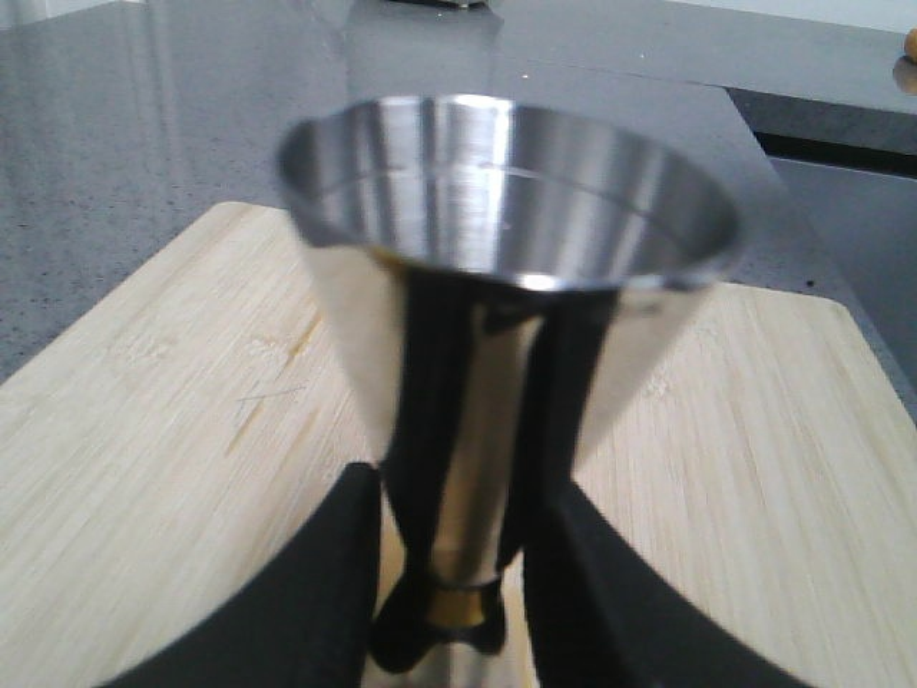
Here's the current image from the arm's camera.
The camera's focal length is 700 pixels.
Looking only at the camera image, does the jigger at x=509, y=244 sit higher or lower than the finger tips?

Higher.

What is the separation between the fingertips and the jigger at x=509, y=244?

4.7 centimeters.

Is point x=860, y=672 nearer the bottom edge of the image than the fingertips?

Yes.

